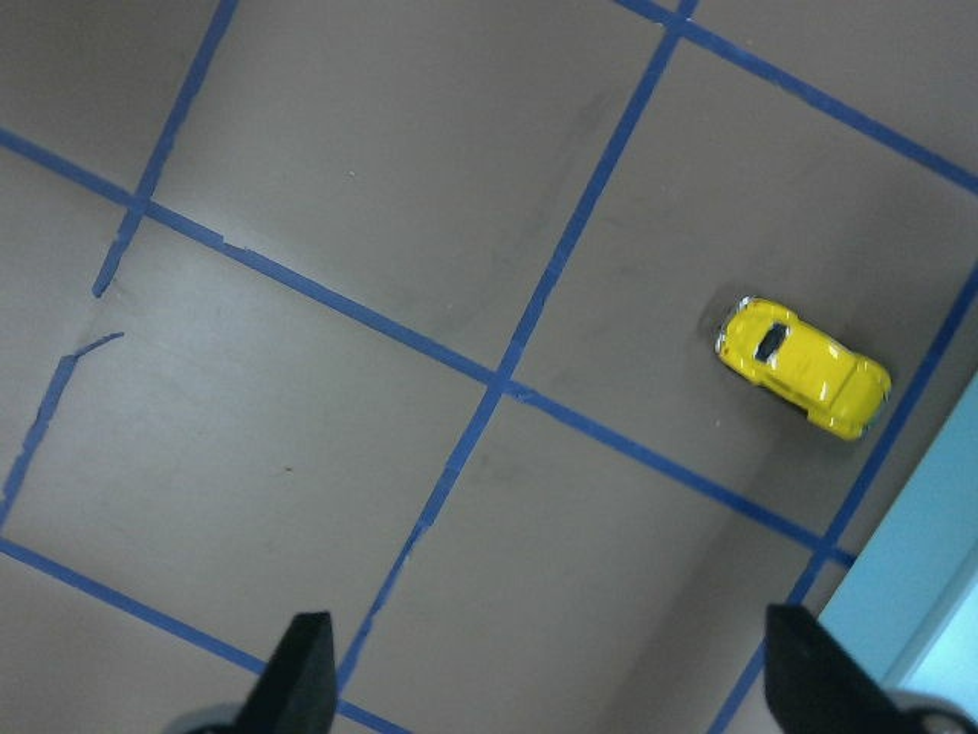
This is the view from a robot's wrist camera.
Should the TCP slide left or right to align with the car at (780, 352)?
right
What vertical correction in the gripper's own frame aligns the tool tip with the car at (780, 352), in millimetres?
up 38
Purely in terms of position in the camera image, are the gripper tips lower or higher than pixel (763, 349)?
lower
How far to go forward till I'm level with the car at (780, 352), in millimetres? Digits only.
260
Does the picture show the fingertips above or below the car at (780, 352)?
below
